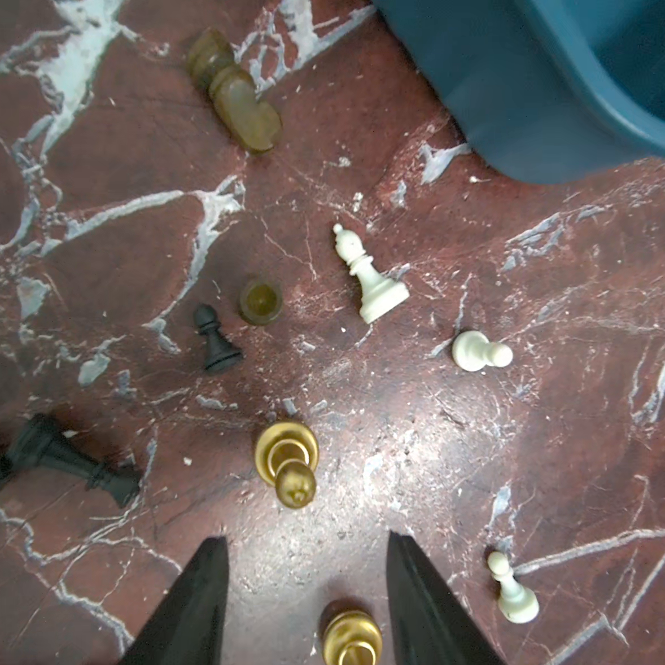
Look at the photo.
lateral and vertical fingertip move to the black pawn seen at [223, 354]: left: 3.0 centimetres / up: 2.2 centimetres
range to the gold pawn seen at [287, 447] from gripper tips: 4.8 centimetres
the black pawn seen at [223, 354] approach-axis distance ahead of gripper: 5.5 centimetres
